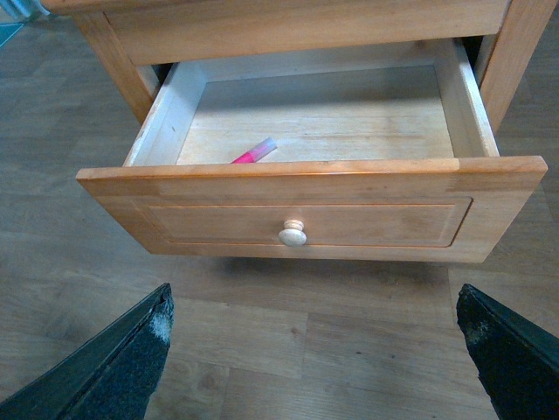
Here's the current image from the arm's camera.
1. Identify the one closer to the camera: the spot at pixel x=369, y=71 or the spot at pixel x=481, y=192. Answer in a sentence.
For the spot at pixel x=369, y=71 versus the spot at pixel x=481, y=192, closer to the camera is the spot at pixel x=481, y=192.
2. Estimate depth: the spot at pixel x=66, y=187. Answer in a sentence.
Measured from the camera, the spot at pixel x=66, y=187 is 91.4 centimeters away.
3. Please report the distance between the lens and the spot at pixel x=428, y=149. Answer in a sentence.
The spot at pixel x=428, y=149 lies at roughly 38.5 centimeters from the camera.
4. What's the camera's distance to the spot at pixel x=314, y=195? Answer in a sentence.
Seen from the camera, the spot at pixel x=314, y=195 lies at a depth of 27.7 centimeters.
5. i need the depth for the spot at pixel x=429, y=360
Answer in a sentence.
The image puts the spot at pixel x=429, y=360 at a depth of 53.6 centimeters.
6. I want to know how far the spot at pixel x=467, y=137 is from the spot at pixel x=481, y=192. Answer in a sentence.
The vector from the spot at pixel x=467, y=137 to the spot at pixel x=481, y=192 has a length of 10.1 centimeters.
